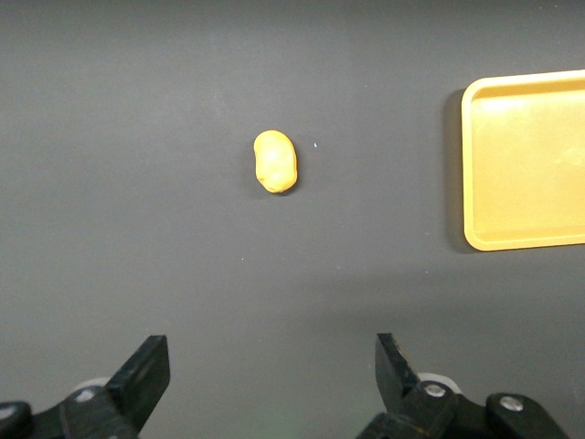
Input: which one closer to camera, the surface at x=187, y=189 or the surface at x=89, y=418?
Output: surface at x=89, y=418
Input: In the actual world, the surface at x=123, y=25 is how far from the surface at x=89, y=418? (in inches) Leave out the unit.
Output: 24.3
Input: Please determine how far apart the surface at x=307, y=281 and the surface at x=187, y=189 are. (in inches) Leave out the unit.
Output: 9.8
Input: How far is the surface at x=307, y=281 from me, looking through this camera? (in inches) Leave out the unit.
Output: 23.5
